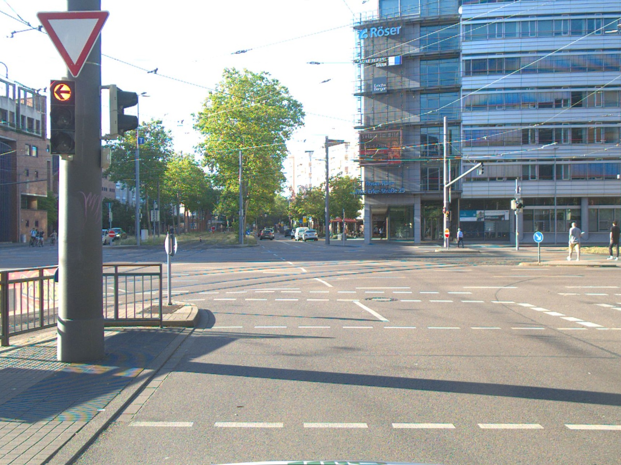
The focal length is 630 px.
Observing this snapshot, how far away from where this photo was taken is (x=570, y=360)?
7.64 metres

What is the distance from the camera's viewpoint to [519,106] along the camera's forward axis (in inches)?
2359

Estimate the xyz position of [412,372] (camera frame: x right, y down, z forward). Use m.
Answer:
(1.13, 1.48, 6.98)

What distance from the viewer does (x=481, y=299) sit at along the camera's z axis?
565 inches

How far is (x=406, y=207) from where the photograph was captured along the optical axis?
6854 centimetres

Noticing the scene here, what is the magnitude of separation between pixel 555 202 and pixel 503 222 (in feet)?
17.4

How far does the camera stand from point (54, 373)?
673 cm

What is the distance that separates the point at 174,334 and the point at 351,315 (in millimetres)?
3619

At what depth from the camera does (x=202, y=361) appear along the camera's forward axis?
7.45 m

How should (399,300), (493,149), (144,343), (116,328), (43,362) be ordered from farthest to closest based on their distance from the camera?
(493,149) → (399,300) → (116,328) → (144,343) → (43,362)

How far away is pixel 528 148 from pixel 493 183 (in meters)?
4.47

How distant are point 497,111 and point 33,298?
5688cm

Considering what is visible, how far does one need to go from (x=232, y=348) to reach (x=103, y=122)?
10.6 feet

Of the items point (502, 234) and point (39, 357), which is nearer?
point (39, 357)

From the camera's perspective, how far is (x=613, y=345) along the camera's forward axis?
8686 mm

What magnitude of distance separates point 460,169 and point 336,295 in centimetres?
4866

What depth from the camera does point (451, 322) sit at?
422 inches

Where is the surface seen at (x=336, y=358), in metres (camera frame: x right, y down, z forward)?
(0.32, 1.47, 7.69)

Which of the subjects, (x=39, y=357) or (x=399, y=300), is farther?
(x=399, y=300)

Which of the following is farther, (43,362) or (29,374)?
(43,362)

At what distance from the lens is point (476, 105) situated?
60584 millimetres

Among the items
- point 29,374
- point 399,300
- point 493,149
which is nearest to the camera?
point 29,374

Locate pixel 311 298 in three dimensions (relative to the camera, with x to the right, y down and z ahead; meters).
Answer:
(0.02, 1.44, 14.34)
